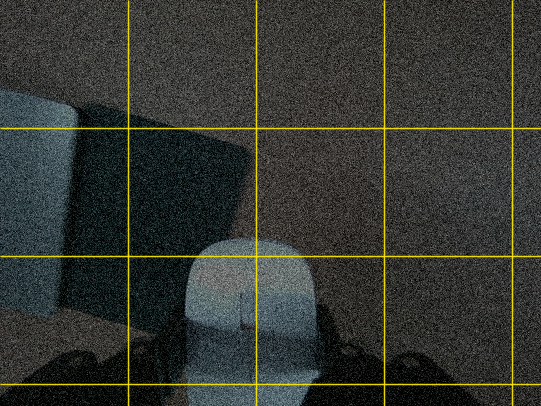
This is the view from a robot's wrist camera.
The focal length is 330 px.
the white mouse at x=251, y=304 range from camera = 14.3 cm
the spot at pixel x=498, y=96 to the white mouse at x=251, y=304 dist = 28.2 cm
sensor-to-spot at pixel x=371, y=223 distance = 30.5 cm
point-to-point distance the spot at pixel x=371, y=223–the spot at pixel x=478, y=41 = 17.8 cm
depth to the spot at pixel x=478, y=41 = 27.4 cm
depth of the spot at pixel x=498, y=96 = 28.1 cm
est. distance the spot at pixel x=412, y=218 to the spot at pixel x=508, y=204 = 8.7 cm
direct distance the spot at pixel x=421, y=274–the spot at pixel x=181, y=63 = 29.4 cm
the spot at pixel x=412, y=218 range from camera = 30.2 cm
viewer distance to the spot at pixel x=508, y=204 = 29.6 cm
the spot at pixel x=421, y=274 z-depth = 31.1 cm
